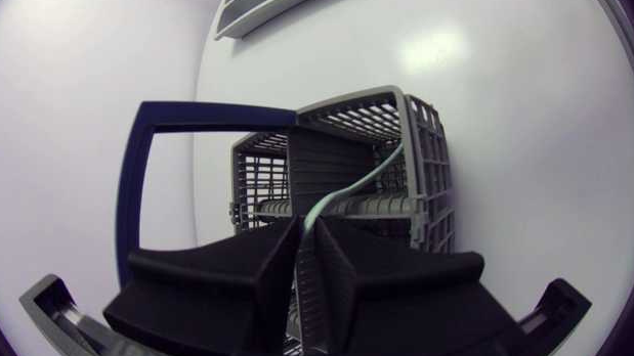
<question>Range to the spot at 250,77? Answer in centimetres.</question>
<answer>39.1 cm</answer>
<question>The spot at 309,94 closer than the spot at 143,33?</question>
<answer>Yes</answer>
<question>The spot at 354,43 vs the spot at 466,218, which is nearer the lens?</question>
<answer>The spot at 466,218</answer>
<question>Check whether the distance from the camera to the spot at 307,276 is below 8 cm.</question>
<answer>No</answer>
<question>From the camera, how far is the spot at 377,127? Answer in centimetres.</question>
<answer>16.2 cm</answer>
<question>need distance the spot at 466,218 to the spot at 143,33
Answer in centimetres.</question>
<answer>90.3 cm</answer>
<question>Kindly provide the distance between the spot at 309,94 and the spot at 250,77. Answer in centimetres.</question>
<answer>17.2 cm</answer>
